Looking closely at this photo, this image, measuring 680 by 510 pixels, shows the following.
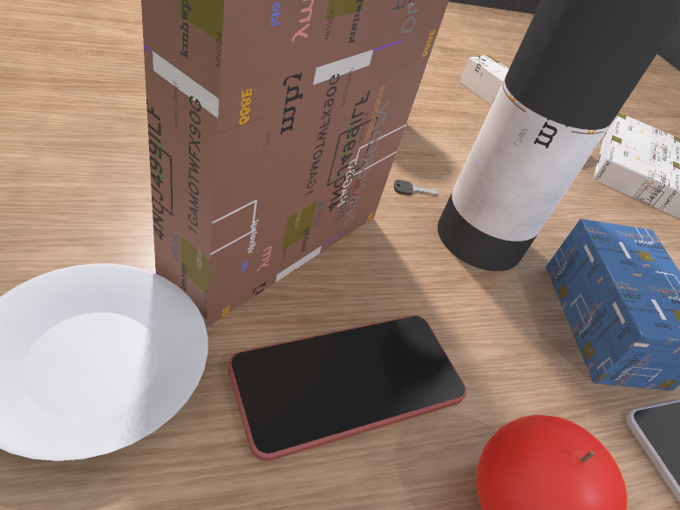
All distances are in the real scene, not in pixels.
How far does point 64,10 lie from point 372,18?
0.534 metres

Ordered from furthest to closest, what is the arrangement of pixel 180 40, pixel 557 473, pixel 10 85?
pixel 10 85, pixel 557 473, pixel 180 40

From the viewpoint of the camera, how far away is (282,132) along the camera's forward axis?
1.002 ft

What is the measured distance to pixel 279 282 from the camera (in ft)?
1.385

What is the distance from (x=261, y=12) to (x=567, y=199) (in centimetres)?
47.3

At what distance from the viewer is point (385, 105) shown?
0.384 m

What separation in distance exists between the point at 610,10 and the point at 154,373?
1.209ft

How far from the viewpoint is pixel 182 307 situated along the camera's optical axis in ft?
1.198

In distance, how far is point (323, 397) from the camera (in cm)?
35.0

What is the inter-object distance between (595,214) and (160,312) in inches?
18.88

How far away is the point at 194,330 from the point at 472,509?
212 mm

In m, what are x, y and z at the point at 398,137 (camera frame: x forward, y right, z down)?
(0.435, 0.049, -0.098)

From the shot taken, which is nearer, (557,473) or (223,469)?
(557,473)

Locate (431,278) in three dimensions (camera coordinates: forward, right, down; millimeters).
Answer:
(463, 81, 21)

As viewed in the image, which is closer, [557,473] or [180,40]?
[180,40]

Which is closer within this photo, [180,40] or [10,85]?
[180,40]

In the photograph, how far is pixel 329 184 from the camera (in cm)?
39.1

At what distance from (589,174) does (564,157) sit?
0.961ft

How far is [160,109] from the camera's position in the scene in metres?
0.287

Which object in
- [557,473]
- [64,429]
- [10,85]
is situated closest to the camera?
[557,473]

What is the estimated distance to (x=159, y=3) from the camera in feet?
0.809

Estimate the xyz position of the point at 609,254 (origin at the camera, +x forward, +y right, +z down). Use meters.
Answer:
(0.434, 0.224, -0.001)

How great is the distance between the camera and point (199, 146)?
0.278 meters
